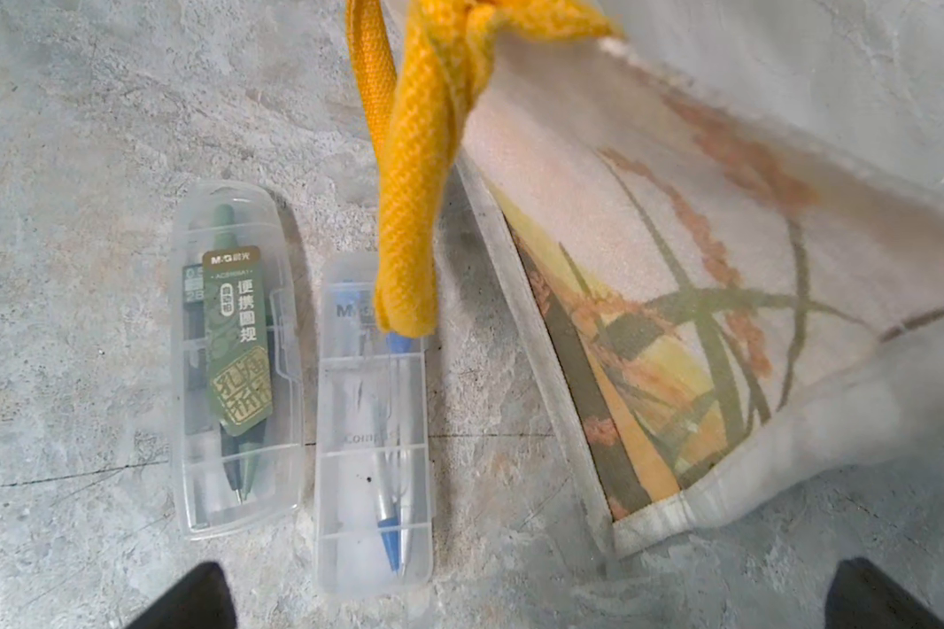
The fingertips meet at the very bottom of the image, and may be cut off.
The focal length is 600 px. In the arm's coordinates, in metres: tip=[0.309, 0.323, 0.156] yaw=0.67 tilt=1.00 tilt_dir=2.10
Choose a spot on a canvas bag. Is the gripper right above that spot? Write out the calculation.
Canvas bag: at (931, 77)
Going straight down, the gripper lands at: (438, 615)
Error right in the image ≈ 0.122 m
Error up in the image ≈ 0.129 m
Image right, in the arm's axes = (cos(yaw), sin(yaw)) = (cos(0.67), sin(0.67)) = (0.784, 0.621)
Image up, in the arm's axes = (-sin(yaw), cos(yaw)) = (-0.621, 0.784)
Move = error right × image right + error up × image up = 0.122 × (0.784, 0.621) + 0.129 × (-0.621, 0.784) = (0.016, 0.177) m
Goal = tip + move = (0.309, 0.323) + (0.016, 0.177) = (0.325, 0.500) m
Length of the move = √(0.016² + 0.177²) = 0.178 m
Lined up (within 0.02 m)? 0.178 ≥ 0.02, so no
